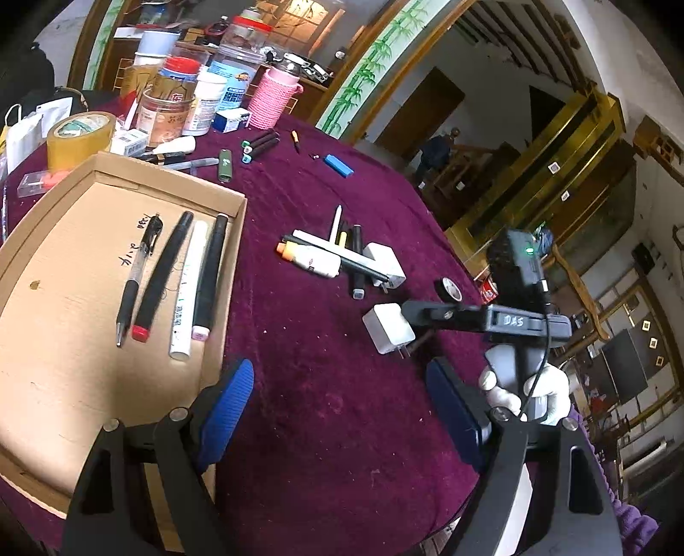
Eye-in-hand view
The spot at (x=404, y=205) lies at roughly 64.1 cm from the camera.
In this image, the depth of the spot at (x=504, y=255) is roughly 22.0 cm.
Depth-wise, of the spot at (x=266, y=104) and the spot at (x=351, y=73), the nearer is the spot at (x=266, y=104).
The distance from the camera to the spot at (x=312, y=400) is 20.2 cm.
